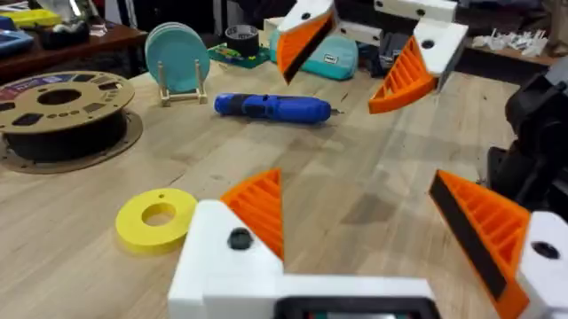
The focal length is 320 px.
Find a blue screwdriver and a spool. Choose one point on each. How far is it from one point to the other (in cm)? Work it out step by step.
Blue screwdriver: pixel (306, 110), depth ≈ 55.3 cm
Spool: pixel (67, 125), depth ≈ 40.4 cm
Difference in the image plane ≈ 31.3 cm
Depth difference = 55.3 - 40.4 = 14.9 cm
Straight-line distance = √(difference in the image plane² + depth difference²) = √(31.3² + 14.9²) = 34.7 cm
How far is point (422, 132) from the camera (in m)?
0.581
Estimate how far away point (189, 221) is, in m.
0.356
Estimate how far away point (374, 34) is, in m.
0.343
